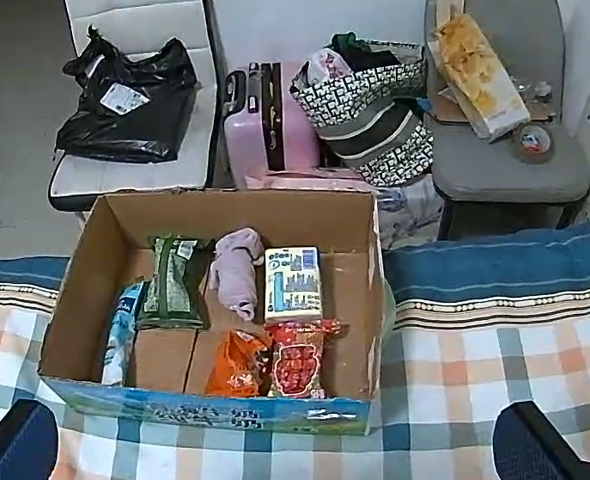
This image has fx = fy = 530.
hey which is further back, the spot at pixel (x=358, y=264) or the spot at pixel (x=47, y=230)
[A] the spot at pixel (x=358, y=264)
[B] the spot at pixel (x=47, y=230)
[B]
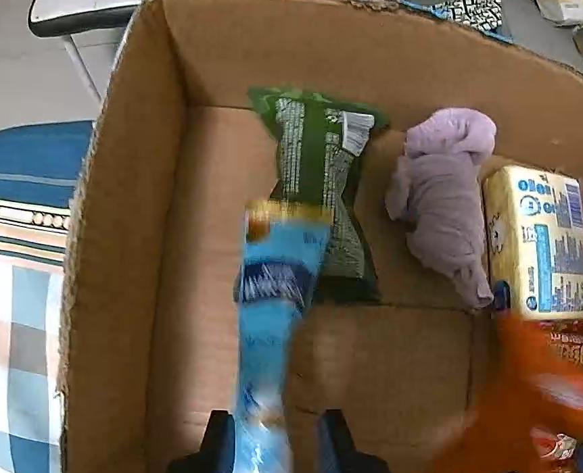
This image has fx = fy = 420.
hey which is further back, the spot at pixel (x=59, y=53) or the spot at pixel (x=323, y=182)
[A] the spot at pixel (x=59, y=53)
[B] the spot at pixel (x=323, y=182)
[A]
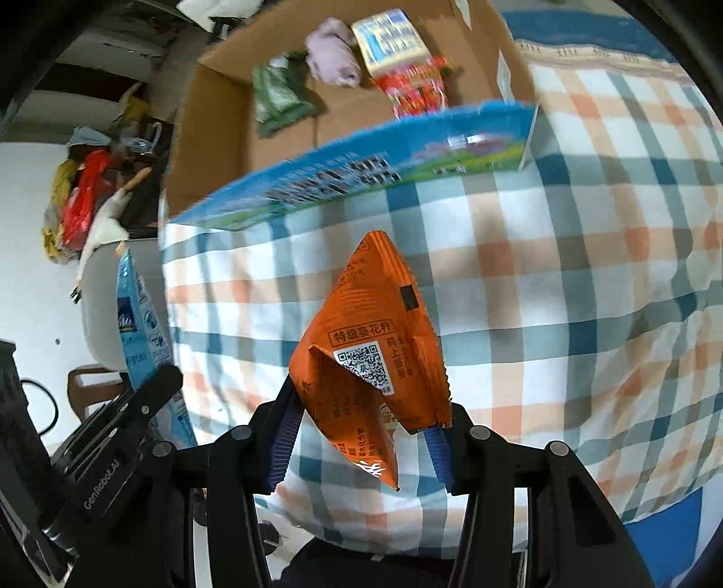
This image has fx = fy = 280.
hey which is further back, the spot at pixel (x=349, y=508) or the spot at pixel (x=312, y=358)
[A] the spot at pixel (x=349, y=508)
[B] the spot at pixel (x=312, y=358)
[A]
